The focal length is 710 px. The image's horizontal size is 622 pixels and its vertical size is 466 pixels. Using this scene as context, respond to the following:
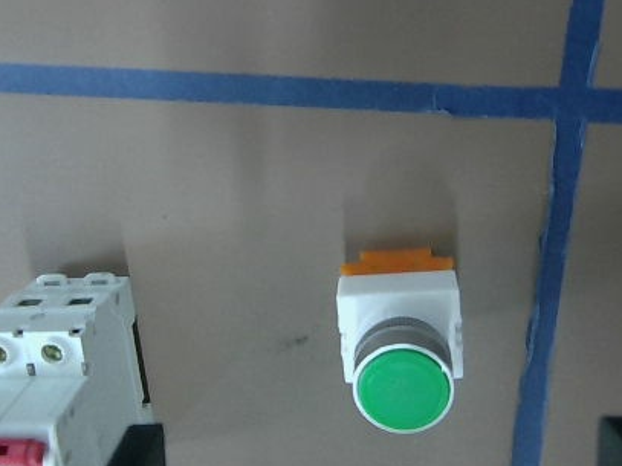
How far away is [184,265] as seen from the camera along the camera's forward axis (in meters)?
0.25

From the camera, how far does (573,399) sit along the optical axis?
255mm

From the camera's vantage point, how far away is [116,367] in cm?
24.6

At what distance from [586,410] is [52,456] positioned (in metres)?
0.18

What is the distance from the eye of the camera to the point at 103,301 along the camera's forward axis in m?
0.24

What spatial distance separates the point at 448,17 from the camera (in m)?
0.21

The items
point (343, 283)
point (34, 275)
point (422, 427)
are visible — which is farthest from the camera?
point (34, 275)

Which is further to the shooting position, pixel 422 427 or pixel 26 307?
pixel 26 307

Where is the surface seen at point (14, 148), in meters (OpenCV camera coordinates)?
(-0.101, -0.029, 0.242)

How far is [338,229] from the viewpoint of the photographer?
0.789 ft

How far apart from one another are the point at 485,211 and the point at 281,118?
0.07m

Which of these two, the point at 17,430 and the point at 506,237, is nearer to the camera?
the point at 17,430

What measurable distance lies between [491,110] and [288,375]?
0.394ft

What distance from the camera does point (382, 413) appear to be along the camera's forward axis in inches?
7.58

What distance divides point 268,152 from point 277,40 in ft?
0.12

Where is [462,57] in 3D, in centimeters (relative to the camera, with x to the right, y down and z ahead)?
(4.7, -5.4, 21.4)

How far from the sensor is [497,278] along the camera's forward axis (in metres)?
0.24

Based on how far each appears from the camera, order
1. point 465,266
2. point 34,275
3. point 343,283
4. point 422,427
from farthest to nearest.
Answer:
point 34,275
point 465,266
point 343,283
point 422,427

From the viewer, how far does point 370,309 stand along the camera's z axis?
0.683ft

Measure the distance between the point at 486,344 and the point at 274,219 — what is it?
87 mm

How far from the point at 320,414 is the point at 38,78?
0.15m

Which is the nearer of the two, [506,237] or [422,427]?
[422,427]

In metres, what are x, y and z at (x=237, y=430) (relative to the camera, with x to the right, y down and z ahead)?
(-0.028, 0.075, 0.276)
